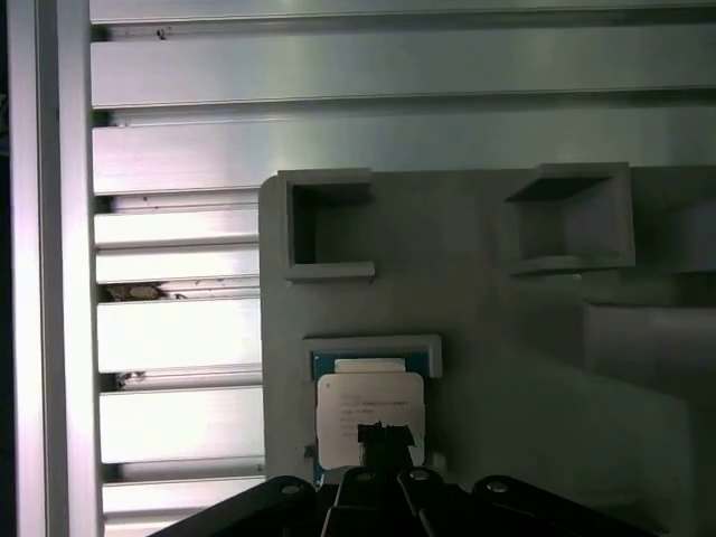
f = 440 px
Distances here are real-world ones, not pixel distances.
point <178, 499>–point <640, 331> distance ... 203mm.
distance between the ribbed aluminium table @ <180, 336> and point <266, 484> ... 109mm.
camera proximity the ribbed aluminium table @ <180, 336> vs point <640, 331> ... Point <640, 331>.
